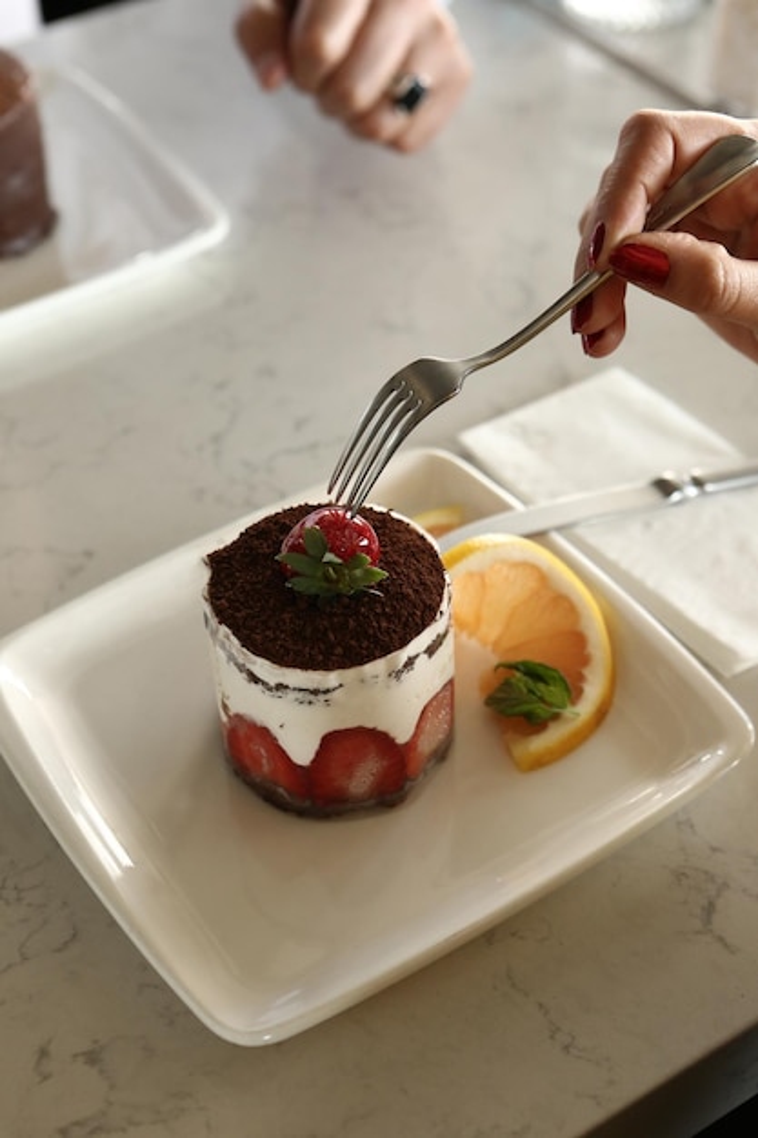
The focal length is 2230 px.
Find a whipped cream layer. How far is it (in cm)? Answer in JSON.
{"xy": [333, 689], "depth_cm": 61.3}
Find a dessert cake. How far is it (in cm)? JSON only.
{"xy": [331, 658], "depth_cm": 60.8}
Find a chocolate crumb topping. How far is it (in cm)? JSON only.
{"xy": [333, 618], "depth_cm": 61.2}
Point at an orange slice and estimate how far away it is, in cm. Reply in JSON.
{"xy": [533, 631], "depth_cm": 67.7}
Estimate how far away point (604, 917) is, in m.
0.62
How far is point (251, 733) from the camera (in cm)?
63.7
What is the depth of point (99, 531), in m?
0.76
